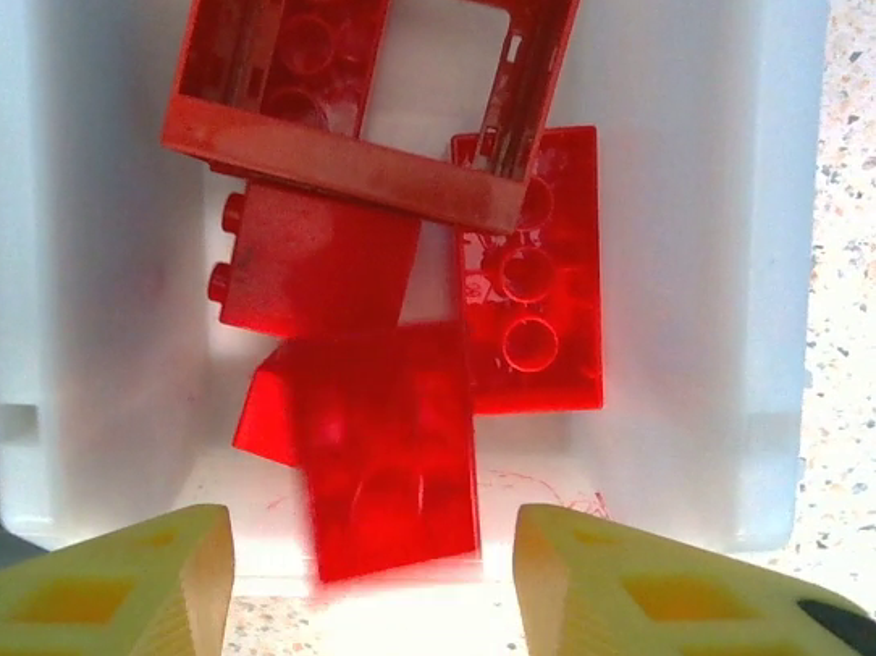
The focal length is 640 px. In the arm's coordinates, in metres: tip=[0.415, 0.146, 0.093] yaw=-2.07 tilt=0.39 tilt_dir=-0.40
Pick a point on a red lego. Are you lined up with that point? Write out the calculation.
Red lego: pixel (530, 281)
Going straight down, the gripper lands at: (378, 459)
Gap right in the picture ≈ 0.033 m
Gap up in the picture ≈ 0.035 m
Picture right, in the arm's axes = (cos(yaw), sin(yaw)) = (cos(-2.07), sin(-2.07)) = (-0.479, -0.878)
Picture up, in the arm's axes = (-sin(yaw), cos(yaw)) = (0.878, -0.479)
Move = gap right × picture right + gap up × picture up = 0.033 × (-0.479, -0.878) + 0.035 × (0.878, -0.479) = (0.015, -0.046) m
Goal = tip + move = (0.415, 0.146) + (0.015, -0.046) = (0.430, 0.100) m
Length of the move = √(0.015² + (-0.046)²) = 0.048 m
Lined up (within 0.02 m)? 0.048 ≥ 0.02, so no
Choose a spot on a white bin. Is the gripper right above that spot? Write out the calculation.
White bin: pixel (695, 58)
Going straight down, the gripper lands at: (378, 459)
Gap right in the picture ≈ 0.051 m
Gap up in the picture ≈ 0.071 m
Picture right, in the arm's axes = (cos(yaw), sin(yaw)) = (cos(-2.07), sin(-2.07)) = (-0.479, -0.878)
Picture up, in the arm's axes = (-sin(yaw), cos(yaw)) = (0.878, -0.479)
Move = gap right × picture right + gap up × picture up = 0.051 × (-0.479, -0.878) + 0.071 × (0.878, -0.479) = (0.038, -0.079) m
Goal = tip + move = (0.415, 0.146) + (0.038, -0.079) = (0.453, 0.067) m
Length of the move = √(0.038² + (-0.079)²) = 0.088 m
Lined up (within 0.02 m)? 0.088 ≥ 0.02, so no
